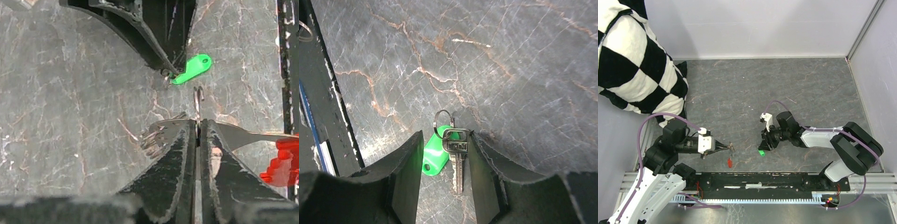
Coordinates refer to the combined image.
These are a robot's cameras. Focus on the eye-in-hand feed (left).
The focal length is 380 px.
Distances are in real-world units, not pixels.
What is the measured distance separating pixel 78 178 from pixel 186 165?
12.45 inches

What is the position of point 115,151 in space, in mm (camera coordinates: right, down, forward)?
(-33, 40, 399)

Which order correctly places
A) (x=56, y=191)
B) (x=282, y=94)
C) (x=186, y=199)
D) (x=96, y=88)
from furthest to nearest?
(x=96, y=88)
(x=56, y=191)
(x=282, y=94)
(x=186, y=199)

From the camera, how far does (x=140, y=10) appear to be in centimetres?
31.8

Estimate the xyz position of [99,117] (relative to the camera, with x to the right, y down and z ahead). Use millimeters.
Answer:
(-52, 5, 417)

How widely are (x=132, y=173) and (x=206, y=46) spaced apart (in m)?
0.153

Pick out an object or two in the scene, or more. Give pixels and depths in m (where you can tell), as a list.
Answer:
- green plastic tag [191,66]: 0.397 m
- metal spatula [158,137]

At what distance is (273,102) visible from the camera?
0.362 meters

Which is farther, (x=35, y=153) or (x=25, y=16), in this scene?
(x=25, y=16)

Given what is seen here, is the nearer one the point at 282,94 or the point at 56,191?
the point at 282,94

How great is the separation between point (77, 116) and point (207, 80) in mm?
146

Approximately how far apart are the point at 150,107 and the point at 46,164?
0.407 feet

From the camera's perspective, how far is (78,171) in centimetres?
40.5

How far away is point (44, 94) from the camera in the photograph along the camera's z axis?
449 millimetres

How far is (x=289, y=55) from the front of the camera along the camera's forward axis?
37.2cm

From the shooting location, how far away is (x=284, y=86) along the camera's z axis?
366 millimetres

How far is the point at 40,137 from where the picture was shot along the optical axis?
0.431 metres

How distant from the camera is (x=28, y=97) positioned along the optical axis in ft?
1.490
